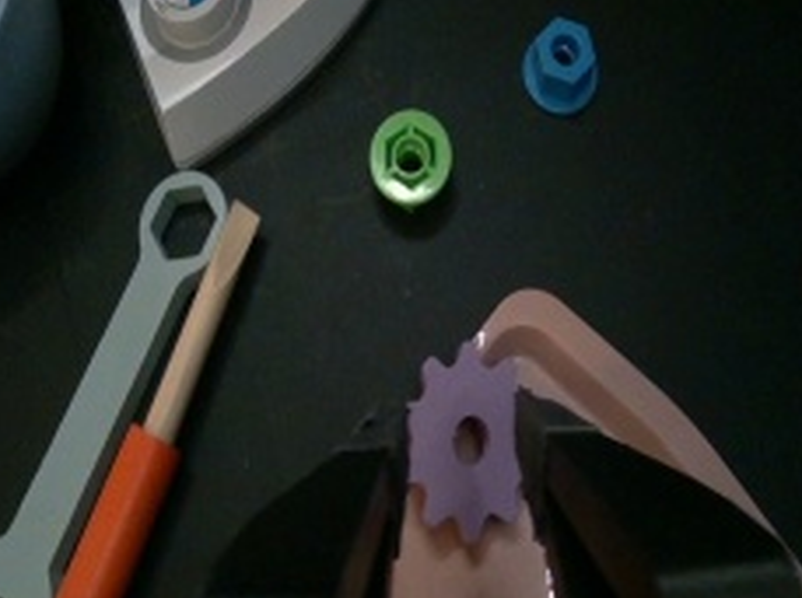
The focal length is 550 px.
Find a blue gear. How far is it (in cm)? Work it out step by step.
Position in the image: (558, 61)
Edge pixels: (523, 68), (597, 68)
Size in the image = 597 - 523 = 74 px
Real size ≈ 3.2 cm
Depth = focal length · real size / size in the image = 550 · 3.2 / 74 = 23.8 cm
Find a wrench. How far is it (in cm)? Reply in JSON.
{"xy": [110, 438], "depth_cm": 19.9}
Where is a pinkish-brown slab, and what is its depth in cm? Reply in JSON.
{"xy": [653, 403], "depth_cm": 20.5}
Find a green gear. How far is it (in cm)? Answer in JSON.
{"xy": [408, 159], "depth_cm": 23.1}
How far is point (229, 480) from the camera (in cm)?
20.6
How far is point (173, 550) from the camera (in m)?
0.200
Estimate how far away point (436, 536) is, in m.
0.202
